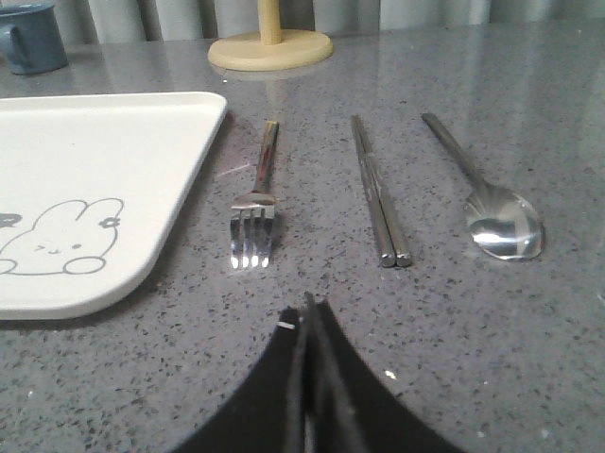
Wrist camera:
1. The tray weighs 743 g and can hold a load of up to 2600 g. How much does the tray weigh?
The tray weighs 743 g.
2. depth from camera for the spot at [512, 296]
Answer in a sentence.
It's about 200 millimeters away.
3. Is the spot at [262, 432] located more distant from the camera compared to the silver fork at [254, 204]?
no
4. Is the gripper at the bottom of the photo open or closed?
The gripper looks closed.
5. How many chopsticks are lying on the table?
Two chopsticks
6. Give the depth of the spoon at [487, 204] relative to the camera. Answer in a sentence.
I'd say 242 millimeters.
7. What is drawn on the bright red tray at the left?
The tray is white, not red; it has a cartoon animal drawn on it.
